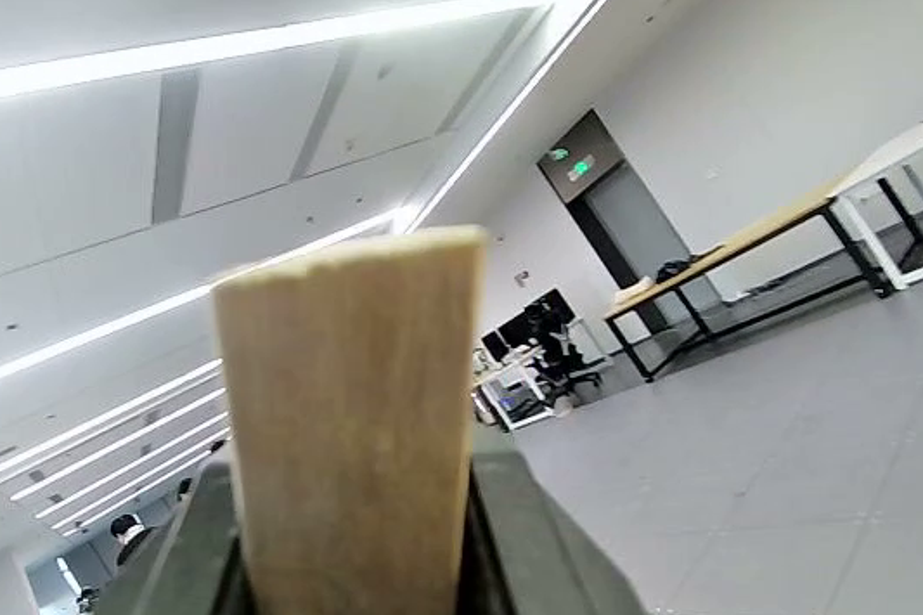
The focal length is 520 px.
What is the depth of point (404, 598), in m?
0.06
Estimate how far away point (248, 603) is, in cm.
6.3
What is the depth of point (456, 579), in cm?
6.4
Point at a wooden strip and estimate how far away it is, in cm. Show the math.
Location: (345, 340)
Endpoints: (238, 487), (464, 487)
Apparent span = 464 − 238 = 226 px
True span ≈ 2.6 cm
Depth = focal length × true span ÷ apparent span = 520 × 2.6 ÷ 226 = 6.0 cm
